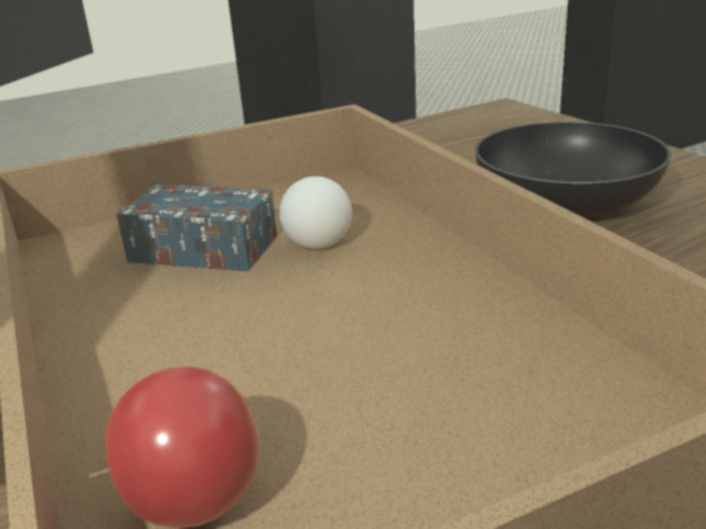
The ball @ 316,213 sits 642 mm from the camera.
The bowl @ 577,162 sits 800 mm from the camera.
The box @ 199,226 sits 641 mm from the camera.
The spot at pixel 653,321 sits 484 mm from the camera.
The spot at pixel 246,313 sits 586 mm from the camera.
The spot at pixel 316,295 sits 605 mm from the camera.
